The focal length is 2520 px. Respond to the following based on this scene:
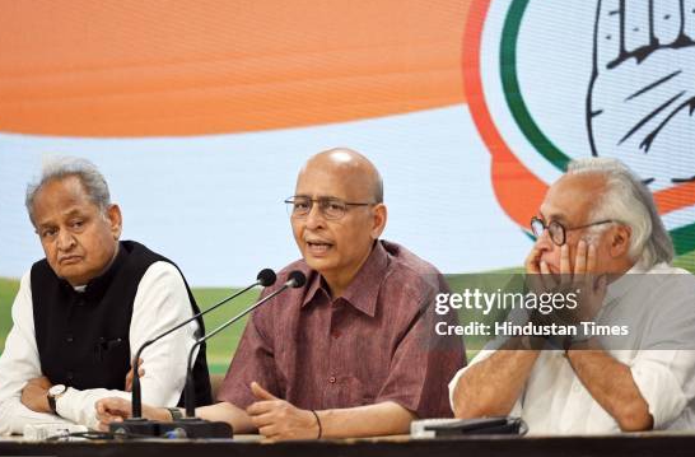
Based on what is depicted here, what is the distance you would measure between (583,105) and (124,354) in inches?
59.8

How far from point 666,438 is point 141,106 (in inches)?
141

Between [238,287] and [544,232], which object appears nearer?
[544,232]

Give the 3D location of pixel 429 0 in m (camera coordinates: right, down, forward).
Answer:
(0.25, -0.68, 7.57)

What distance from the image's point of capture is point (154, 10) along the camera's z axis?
310 inches

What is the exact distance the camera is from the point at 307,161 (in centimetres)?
723

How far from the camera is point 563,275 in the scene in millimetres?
5964

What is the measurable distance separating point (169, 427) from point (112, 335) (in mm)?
2011

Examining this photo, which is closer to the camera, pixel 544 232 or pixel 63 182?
pixel 544 232

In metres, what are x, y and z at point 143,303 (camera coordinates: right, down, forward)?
(-0.59, 0.22, 7.32)

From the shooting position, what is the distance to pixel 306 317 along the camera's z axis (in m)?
7.00

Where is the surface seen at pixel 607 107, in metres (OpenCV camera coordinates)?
(0.75, -0.35, 7.29)

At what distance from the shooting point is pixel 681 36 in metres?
7.18

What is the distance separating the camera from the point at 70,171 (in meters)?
7.60

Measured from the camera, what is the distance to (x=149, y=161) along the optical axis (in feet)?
25.8

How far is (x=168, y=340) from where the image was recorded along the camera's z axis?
7059mm

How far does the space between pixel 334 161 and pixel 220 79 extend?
91cm

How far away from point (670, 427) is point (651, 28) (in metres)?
1.83

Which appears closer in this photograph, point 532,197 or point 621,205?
point 621,205

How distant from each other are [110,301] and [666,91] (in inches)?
68.4

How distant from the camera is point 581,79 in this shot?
7343 mm
